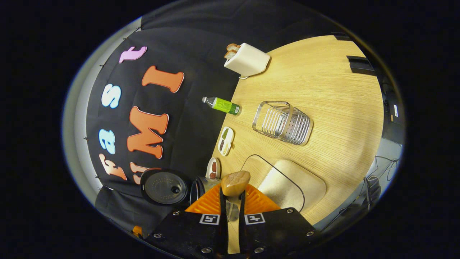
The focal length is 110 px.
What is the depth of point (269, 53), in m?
0.424
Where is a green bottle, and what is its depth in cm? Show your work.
Position in the image: (222, 105)
Edges: (202, 98), (239, 111)
Size in pixels = sqrt((239 - 202)**2 + (111 - 98)**2) = 39 px
Actual size ~ 19.7 cm
Depth = focal length * actual size / size in pixels = 110 * 19.7 / 39 = 55.6 cm
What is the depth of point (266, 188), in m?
0.244
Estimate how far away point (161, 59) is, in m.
0.542
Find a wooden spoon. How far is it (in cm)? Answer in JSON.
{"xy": [235, 182], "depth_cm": 10.7}
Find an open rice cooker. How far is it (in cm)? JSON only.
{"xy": [201, 185], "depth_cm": 35.2}
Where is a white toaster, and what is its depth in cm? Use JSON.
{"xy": [248, 59], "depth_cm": 38.0}
